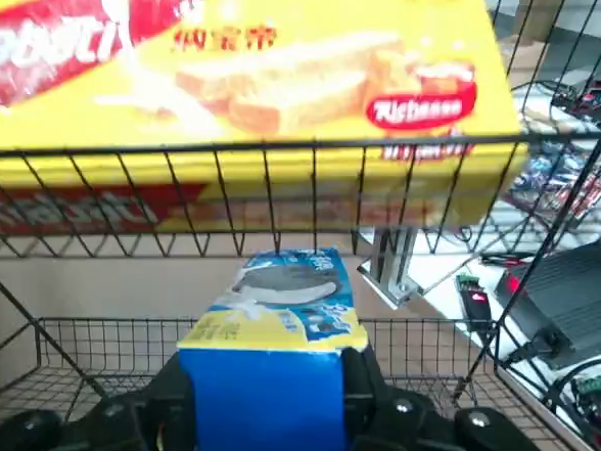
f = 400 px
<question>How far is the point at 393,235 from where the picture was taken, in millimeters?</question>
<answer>475 millimeters.</answer>
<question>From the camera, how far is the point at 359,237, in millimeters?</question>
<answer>629 millimeters.</answer>
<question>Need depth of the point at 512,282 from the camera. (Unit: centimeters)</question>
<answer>50.4 centimeters.</answer>
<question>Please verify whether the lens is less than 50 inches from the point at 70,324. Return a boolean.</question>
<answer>True</answer>
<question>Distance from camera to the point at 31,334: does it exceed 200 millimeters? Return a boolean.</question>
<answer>True</answer>
